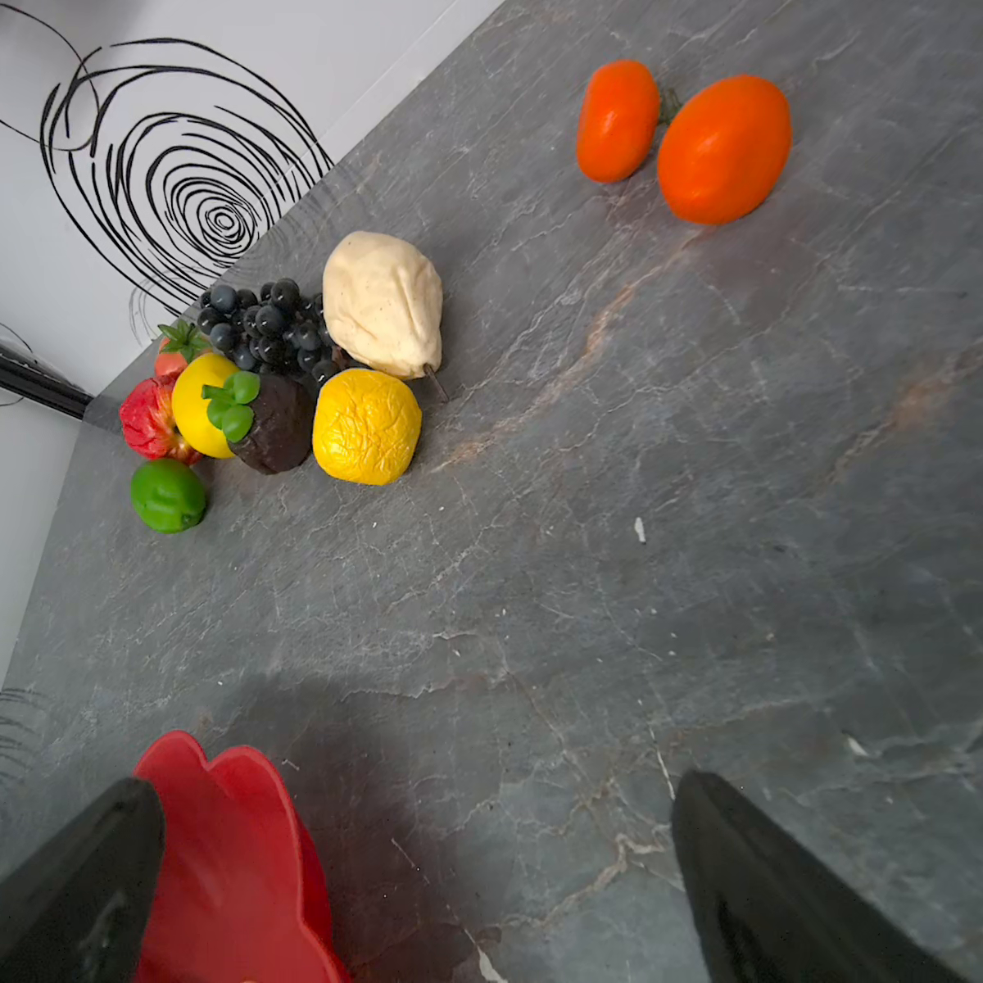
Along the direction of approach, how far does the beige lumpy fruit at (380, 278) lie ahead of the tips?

Approx. 23 cm.

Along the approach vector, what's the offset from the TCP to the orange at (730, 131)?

Approx. 15 cm.

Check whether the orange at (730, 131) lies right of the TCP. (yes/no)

Yes.

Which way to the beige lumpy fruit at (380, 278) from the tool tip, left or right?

Left.

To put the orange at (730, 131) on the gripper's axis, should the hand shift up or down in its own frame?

Up.

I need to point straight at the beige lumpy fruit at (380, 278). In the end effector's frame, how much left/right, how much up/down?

Left: 1 cm and up: 5 cm.

